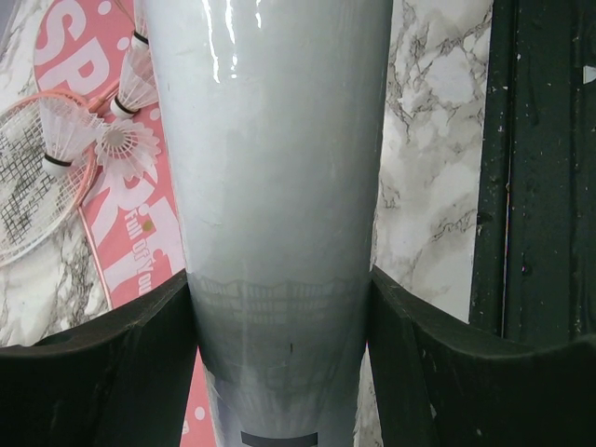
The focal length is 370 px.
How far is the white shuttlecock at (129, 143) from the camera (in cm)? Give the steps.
Actual span ≈ 6.4 cm
Opposite edges: (115, 173), (140, 123)
Span in pixels = √((140 - 115)² + (173 - 123)²) = 56 px
Distance from the camera = focal length · actual span / span in pixels = 370 · 6.4 / 56 = 42.3 cm
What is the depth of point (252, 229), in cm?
9.0
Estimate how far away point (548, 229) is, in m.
0.274
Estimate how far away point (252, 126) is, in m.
0.081
